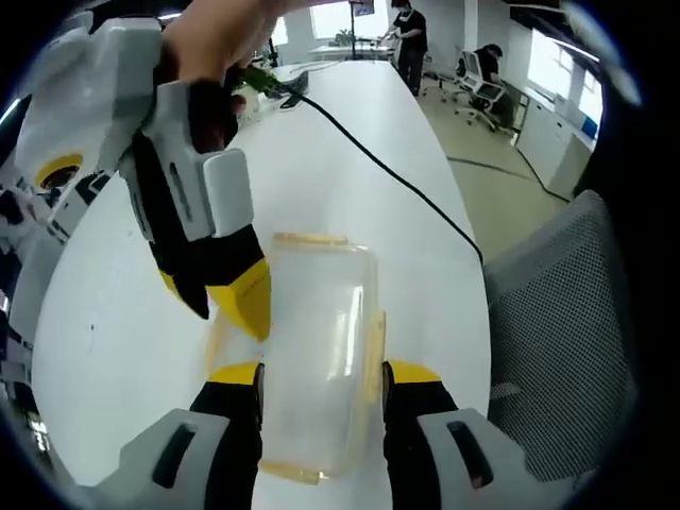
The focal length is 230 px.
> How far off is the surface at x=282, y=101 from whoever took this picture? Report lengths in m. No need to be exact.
0.59
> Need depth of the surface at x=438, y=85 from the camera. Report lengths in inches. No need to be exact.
105
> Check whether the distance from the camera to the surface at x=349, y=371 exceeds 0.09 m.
yep
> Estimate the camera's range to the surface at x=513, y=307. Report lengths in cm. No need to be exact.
19
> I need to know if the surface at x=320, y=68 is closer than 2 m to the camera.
yep
